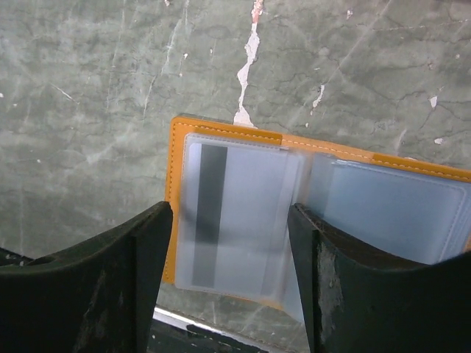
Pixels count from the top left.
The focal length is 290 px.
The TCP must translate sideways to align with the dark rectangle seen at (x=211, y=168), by 0.5 inches to the left.
